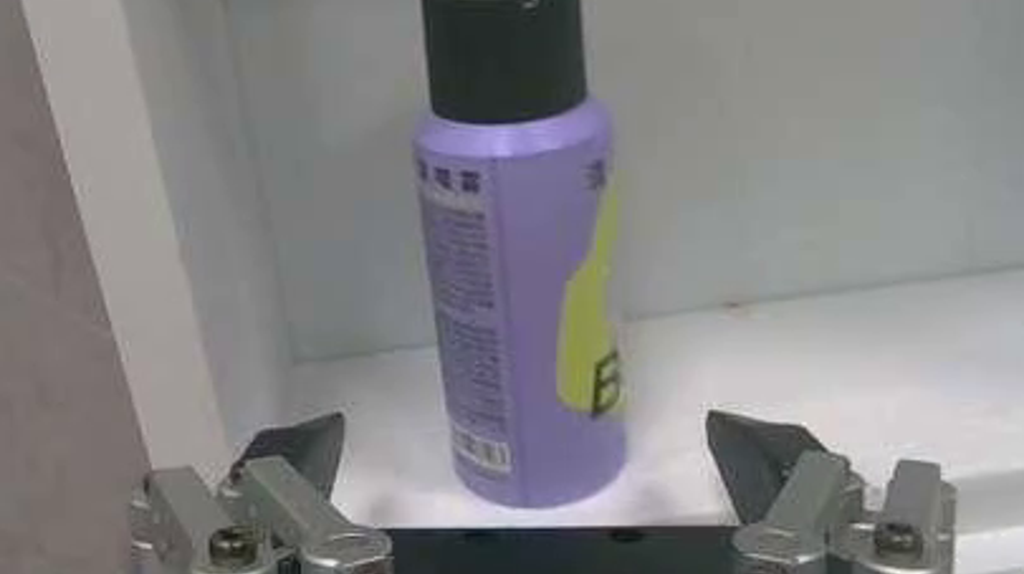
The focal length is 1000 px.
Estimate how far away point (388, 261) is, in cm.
30.1
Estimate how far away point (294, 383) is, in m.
0.298
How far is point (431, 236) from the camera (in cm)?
22.2
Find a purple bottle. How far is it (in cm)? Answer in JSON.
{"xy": [512, 147], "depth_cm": 20.5}
